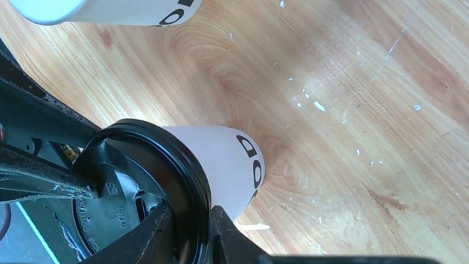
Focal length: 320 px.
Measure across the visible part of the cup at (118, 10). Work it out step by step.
Actual size ≈ 11.8 cm
Edge pixels: (17, 10), (197, 10)
Size in the image = 197 - 17 = 180 px
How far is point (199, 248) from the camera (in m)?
0.14
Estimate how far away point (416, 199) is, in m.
0.19
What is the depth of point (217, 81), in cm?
24.2
